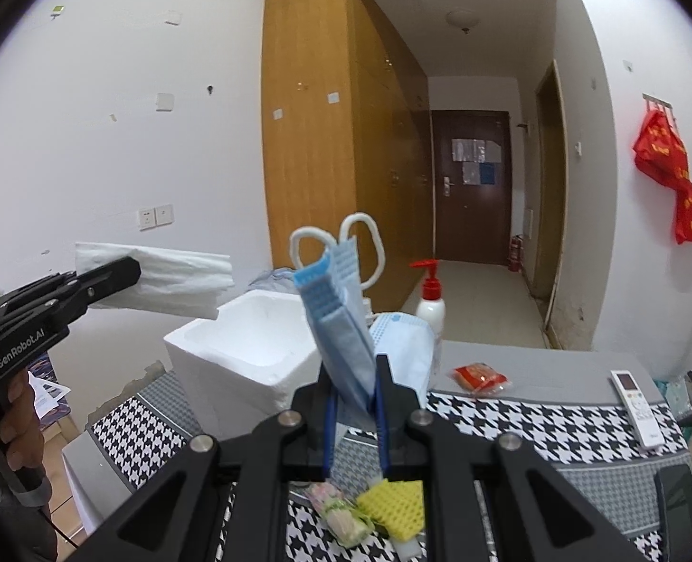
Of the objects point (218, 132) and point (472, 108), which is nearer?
point (218, 132)

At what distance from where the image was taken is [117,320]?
2.910ft

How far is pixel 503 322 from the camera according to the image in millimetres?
2056

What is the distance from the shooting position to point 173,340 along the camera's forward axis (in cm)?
27.8

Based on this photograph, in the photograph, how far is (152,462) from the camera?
10.71 inches

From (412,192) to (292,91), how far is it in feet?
4.89

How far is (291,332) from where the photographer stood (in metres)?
0.40

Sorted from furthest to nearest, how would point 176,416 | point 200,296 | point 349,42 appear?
point 349,42 → point 176,416 → point 200,296

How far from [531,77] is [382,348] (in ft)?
10.54

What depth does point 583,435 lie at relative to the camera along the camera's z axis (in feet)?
0.83

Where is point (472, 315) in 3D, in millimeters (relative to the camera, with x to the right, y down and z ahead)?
(1035, 280, 2221)

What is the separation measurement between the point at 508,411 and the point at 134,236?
129.6 centimetres

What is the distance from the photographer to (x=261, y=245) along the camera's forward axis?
1679 millimetres

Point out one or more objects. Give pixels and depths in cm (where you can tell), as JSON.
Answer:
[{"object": "phone", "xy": [678, 490]}, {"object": "remote", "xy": [636, 407]}, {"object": "pump bottle", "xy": [431, 306], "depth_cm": 37.6}, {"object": "loose mask", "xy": [405, 344], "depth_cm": 15.9}, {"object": "yellow sponge", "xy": [393, 501], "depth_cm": 21.7}, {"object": "houndstooth tablecloth", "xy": [520, 419], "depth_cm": 31.8}]

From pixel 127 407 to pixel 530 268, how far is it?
10.539ft

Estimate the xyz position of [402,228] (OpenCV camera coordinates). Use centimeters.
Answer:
(44.5, -41.9, 227.0)

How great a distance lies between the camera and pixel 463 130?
312.8cm

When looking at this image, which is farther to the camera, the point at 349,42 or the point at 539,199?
the point at 539,199
